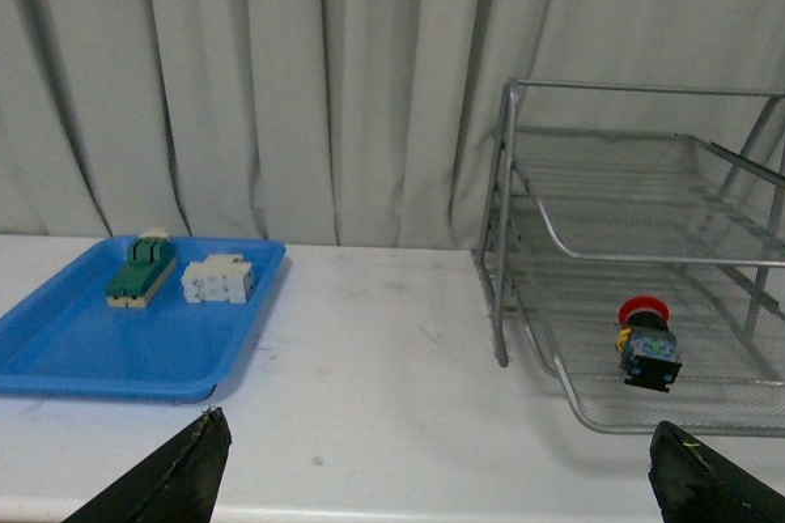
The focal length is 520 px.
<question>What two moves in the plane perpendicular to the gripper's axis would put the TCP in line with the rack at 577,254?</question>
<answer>14.3 centimeters to the right, 9.9 centimeters down</answer>
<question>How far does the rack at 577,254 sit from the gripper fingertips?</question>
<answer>about 34.4 centimeters</answer>
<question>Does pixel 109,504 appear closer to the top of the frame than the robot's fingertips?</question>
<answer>no</answer>
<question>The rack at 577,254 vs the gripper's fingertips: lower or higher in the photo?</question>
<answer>higher</answer>
